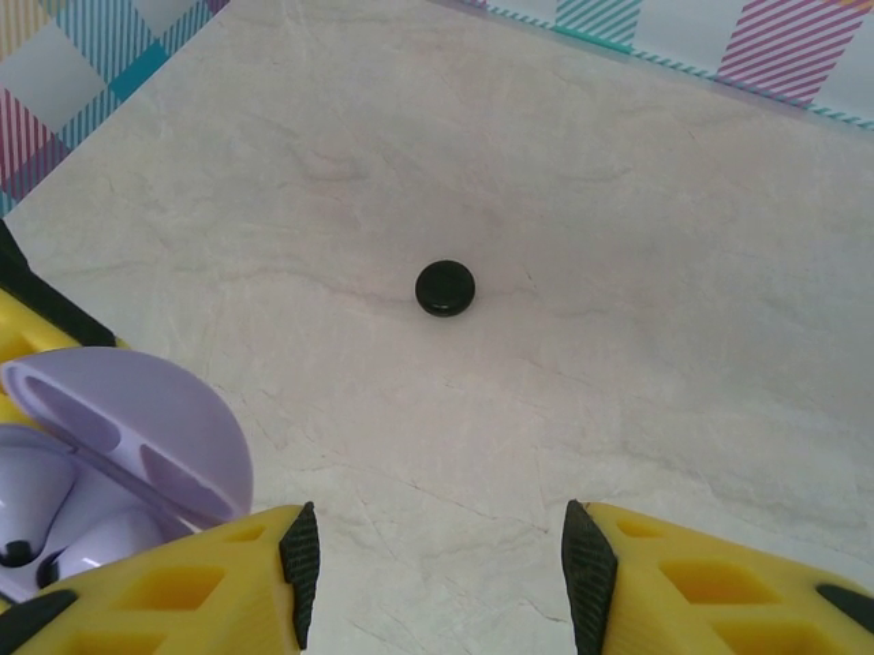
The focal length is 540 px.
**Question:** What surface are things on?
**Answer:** They are on a pale, marble-look surface.

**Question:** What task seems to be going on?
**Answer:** Handling earbuds and their case

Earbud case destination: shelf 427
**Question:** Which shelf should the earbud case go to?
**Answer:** Shelf 427

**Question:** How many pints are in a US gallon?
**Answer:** Eight pints

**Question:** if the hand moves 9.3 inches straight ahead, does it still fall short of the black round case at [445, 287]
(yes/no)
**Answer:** Yes.

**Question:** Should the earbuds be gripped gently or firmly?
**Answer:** Gently

